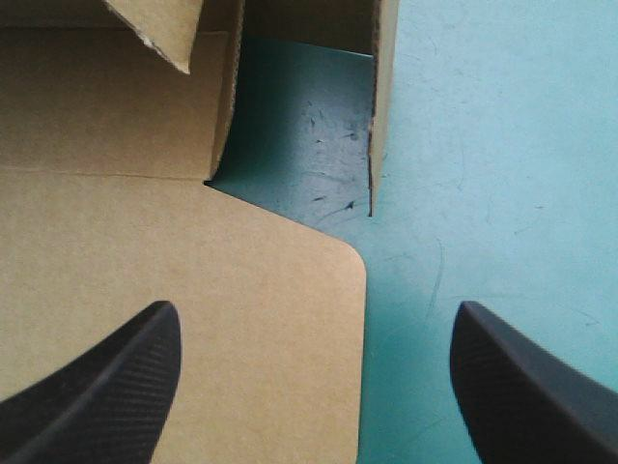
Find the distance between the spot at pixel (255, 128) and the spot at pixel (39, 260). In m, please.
Approximately 0.143 m
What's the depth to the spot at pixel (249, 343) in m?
Approximately 0.259 m
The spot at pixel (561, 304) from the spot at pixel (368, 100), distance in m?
Approximately 0.152 m
